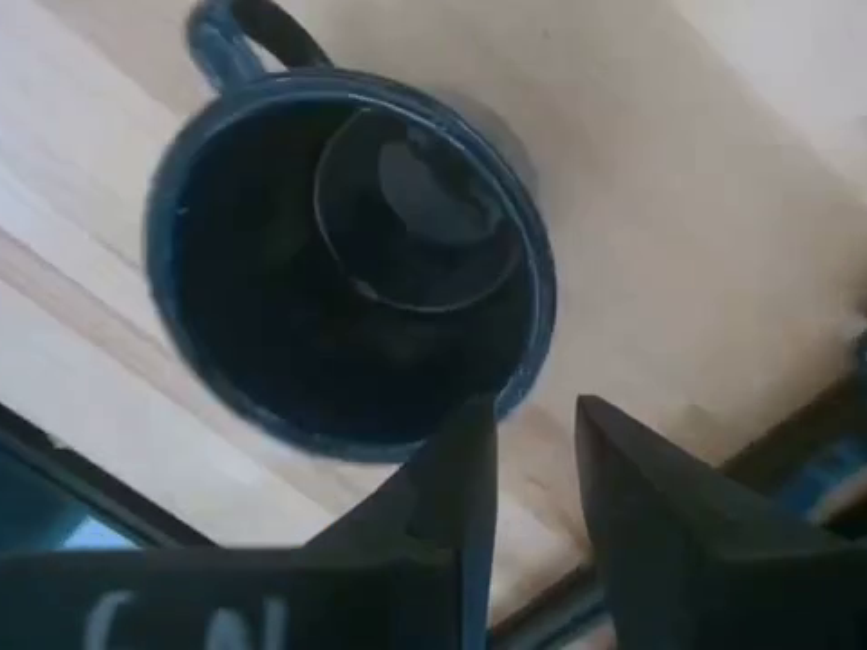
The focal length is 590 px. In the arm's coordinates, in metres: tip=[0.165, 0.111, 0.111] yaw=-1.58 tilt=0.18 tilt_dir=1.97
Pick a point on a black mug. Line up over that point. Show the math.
Black mug: pixel (351, 260)
Going straight down, the gripper lands at: (580, 239)
Offset right in the image ≈ -0.090 m
Offset up in the image ≈ -0.011 m
Image right, in the arm's axes = (cos(yaw), sin(yaw)) = (cos(-1.58), sin(-1.58)) = (-0.009, -1.000)
Image up, in the arm's axes = (-sin(yaw), cos(yaw)) = (1.000, -0.009)
Move = offset right × image right + offset up × image up = -0.090 × (-0.009, -1.000) + (-0.011) × (1.000, -0.009) = (-0.010, 0.090) m
New position = tip + move = (0.165, 0.111) + (-0.010, 0.090) = (0.155, 0.201) m
Length of the move = √((-0.010)² + 0.090²) = 0.091 m
Lined up before moving (within 0.02 m)? 0.091 ≥ 0.02, so no
